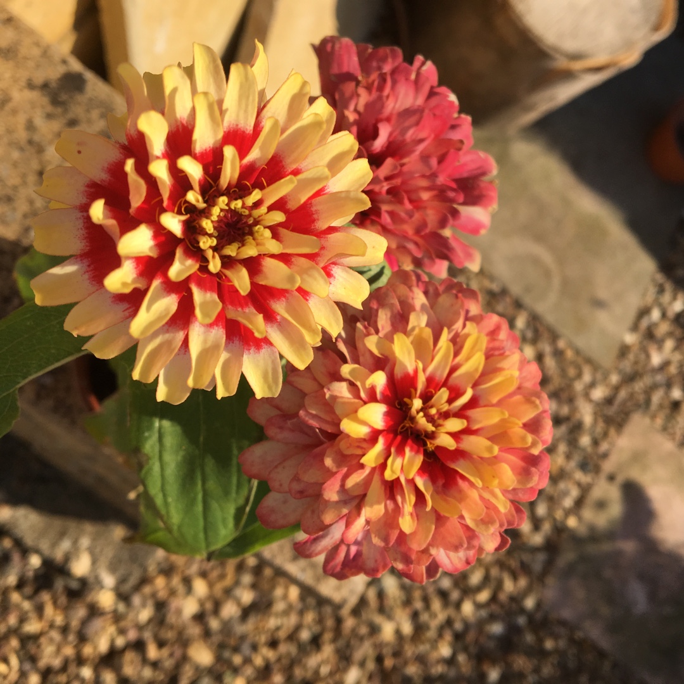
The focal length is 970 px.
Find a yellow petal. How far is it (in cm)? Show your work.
Position in the image: (240, 99)
Opposite edges: (238, 129), (242, 64)
Size in pixels = √((242 - 238)² + (129 - 64)²) = 65 px
Real size ≈ 1.3 cm
Depth = focal length · real size / size in pixels = 970 · 1.3 / 65 = 19.4 cm
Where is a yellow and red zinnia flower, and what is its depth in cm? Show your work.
Position in the image: (206, 227)
Opposite edges: (97, 356), (322, 99)
Size in pixels = √((322 - 97)² + (356 - 99)²) = 342 px
Real size ≈ 6.8 cm
Depth = focal length · real size / size in pixels = 970 · 6.8 / 342 = 19.3 cm
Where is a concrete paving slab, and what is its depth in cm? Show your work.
Position in the image: (563, 246)
Opposite edges: (491, 133), (620, 342)
Size in pixels = √((620 - 491)² + (342 - 133)²) = 246 px
Real size ≈ 13.9 cm
Depth = focal length · real size / size in pixels = 970 · 13.9 / 246 = 54.8 cm
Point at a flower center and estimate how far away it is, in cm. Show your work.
Position in the image: (230, 227)
Opposite edges: (186, 222), (282, 246)
Size in pixels = √((282 - 186)² + (246 - 222)²) = 99 px
Real size ≈ 2.0 cm
Depth = focal length · real size / size in pixels = 970 · 2.0 / 99 = 19.6 cm
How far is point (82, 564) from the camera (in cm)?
39.6
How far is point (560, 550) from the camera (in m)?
0.486
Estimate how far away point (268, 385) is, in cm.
19.8
